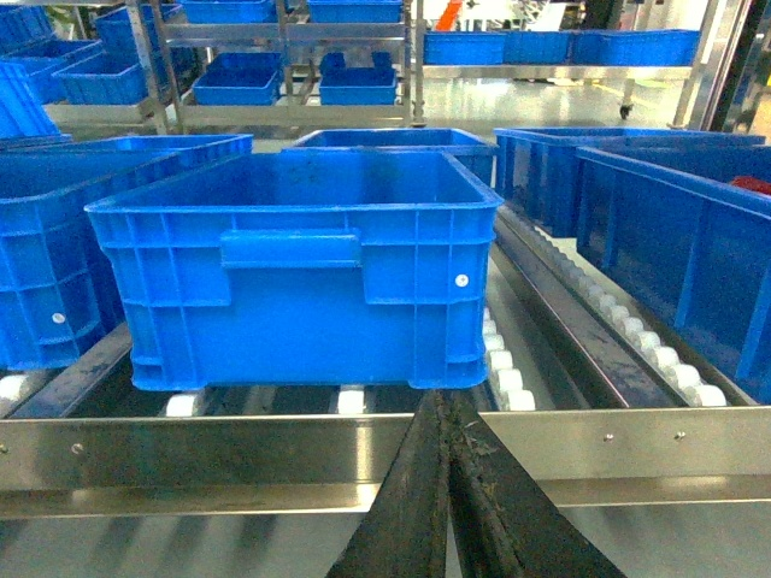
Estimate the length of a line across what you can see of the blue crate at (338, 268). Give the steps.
True size ≈ 29.4 cm
Edge pixels: (115, 270), (486, 267)
Apparent size = sqrt((486 - 115)^2 + (270 - 267)^2) = 371 px
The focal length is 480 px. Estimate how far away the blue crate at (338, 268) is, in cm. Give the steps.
Distance from the camera = focal length * true size / apparent size = 480 * 29.4 / 371 = 38.0 cm
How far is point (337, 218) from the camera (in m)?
0.36
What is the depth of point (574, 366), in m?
0.47
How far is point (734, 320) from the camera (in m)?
0.44
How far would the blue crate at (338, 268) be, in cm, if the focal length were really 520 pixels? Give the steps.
Distance from the camera = focal length * true size / apparent size = 520 * 29.4 / 371 = 41.2 cm
